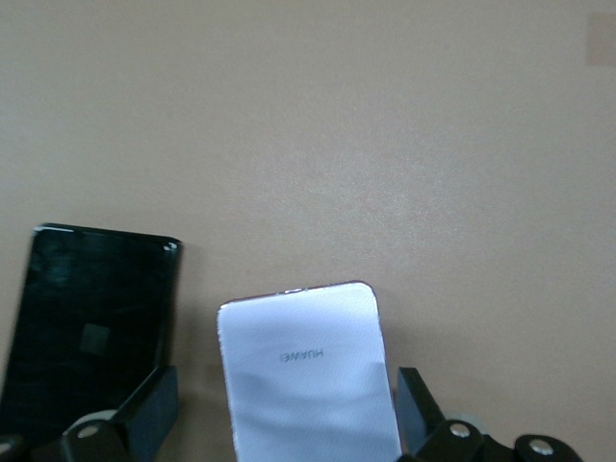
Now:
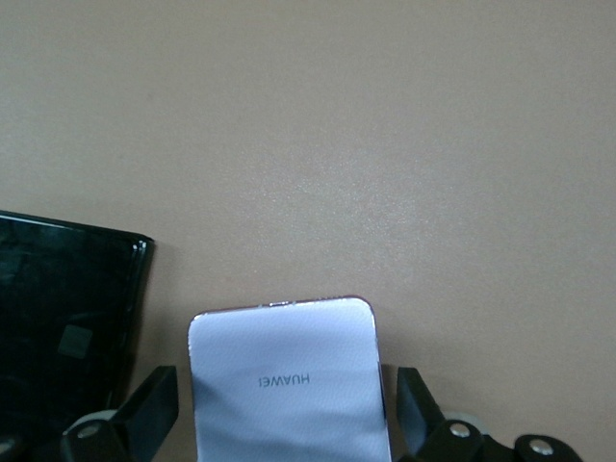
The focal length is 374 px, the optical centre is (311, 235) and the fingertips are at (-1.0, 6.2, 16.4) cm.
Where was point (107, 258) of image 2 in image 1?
[143, 259]
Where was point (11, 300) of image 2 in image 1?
[65, 299]
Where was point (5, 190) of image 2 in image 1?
[50, 205]
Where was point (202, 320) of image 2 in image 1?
[228, 308]
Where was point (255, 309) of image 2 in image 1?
[273, 296]
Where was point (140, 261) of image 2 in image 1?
[171, 260]
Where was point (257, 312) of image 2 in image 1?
[275, 299]
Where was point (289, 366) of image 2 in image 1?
[305, 344]
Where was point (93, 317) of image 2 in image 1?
[136, 310]
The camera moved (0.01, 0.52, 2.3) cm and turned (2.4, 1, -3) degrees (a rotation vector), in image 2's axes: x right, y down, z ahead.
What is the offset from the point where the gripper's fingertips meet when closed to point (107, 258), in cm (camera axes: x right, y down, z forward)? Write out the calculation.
Same point in image 1: (143, 259)
Lens distortion: small
With the camera's turn undone = (143, 259) rotated by (-2.4, -1, 3) degrees = (133, 266)
Parallax in x = 133 - 107 = 26 px
Pixels from centre = 133 - 311 = -178 px
Depth = (focal length * move right - pixels from centre * move ahead) / parallax = (374 * 0.01 - (-178) * 2.3) / 26 = (3.74 - (-409.4)) / 26 = 413.14 / 26 = 15.9 cm
Right of the camera = (x - centre x) * depth / focal length = (107 - 311) * 15.9 / 374 = -8.7 cm
Down from the camera = (y - centre y) * depth / focal length = (258 - 235) * 15.9 / 374 = 1.0 cm
From the fingertips = (right, down, depth) - fingertips = (-8.7, 1.0, 15.9) - (-1.0, 6.2, 16.4) = (-7.7, -5.2, -0.5) cm
Between the fingers? no
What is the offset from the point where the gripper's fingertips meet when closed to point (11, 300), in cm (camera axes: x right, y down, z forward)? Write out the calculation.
Same point in image 1: (65, 299)
Lens distortion: small
With the camera's turn undone = (65, 299) rotated by (-2.4, -1, 3) degrees = (50, 303)
Parallax in x = 50 - 11 = 39 px
Pixels from centre = 50 - 311 = -261 px
Depth = (focal length * move right - pixels from centre * move ahead) / parallax = (374 * 0.01 - (-261) * 2.3) / 39 = (3.74 - (-600.3)) / 39 = 604.04 / 39 = 15.5 cm
Right of the camera: about -12.6 cm
Down from the camera: about 2.7 cm
From the fingertips = (right, down, depth) - fingertips = (-12.6, 2.7, 15.5) - (-1.0, 6.2, 16.4) = (-11.6, -3.5, -0.9) cm
Between the fingers? no
